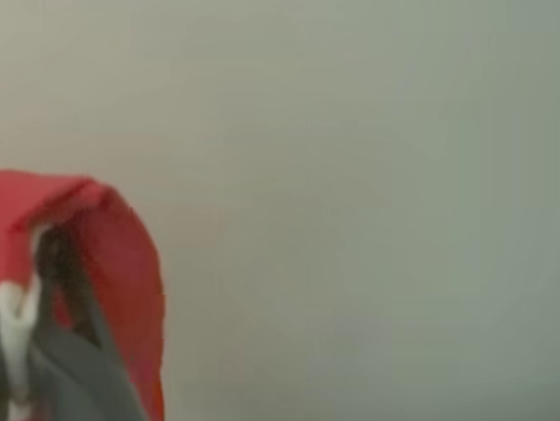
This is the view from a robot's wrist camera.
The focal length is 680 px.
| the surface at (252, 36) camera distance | 225mm |
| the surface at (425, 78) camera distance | 249mm |
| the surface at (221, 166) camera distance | 253mm |
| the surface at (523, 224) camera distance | 306mm |
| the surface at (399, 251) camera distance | 314mm |
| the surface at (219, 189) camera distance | 259mm |
